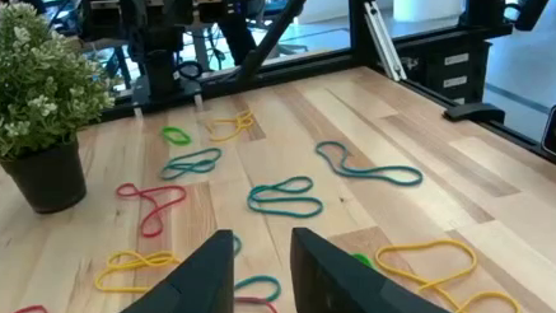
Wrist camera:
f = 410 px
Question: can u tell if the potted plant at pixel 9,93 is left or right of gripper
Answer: left

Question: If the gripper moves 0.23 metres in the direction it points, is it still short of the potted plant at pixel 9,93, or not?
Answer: yes

